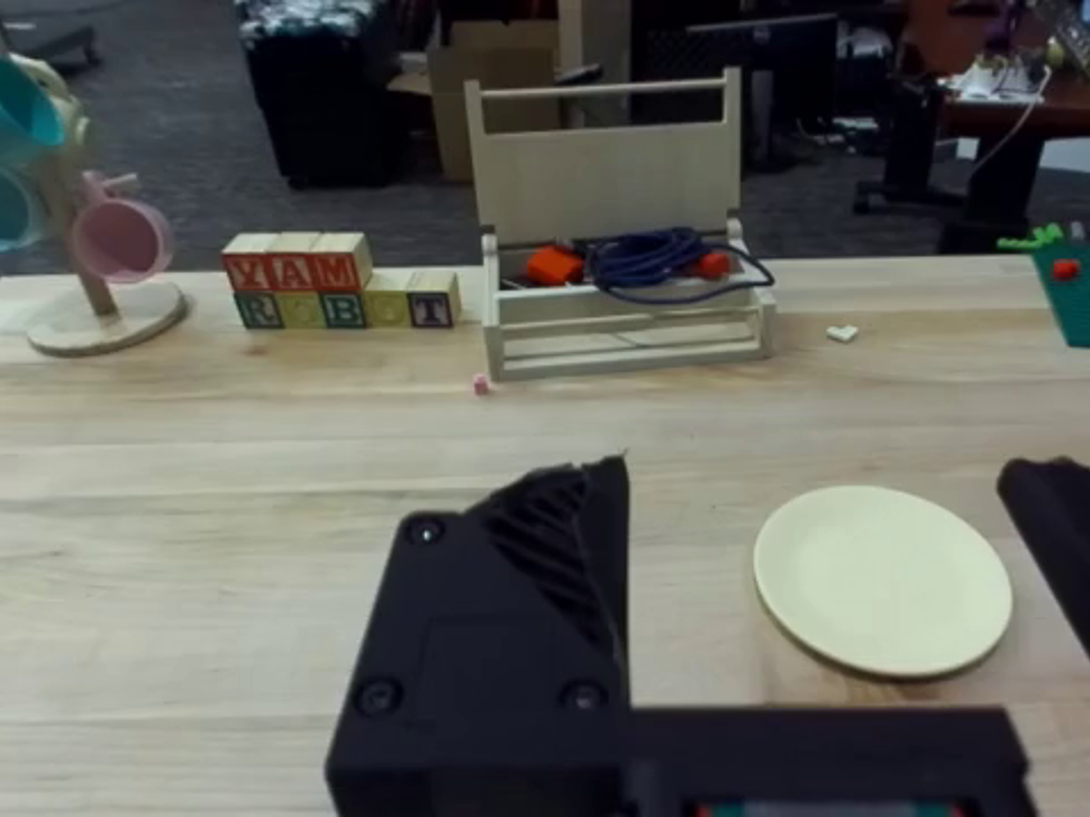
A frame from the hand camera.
The pale cream-yellow plate is roughly 4 in across.
The camera's distance to the pale cream-yellow plate comes out to 15 in.
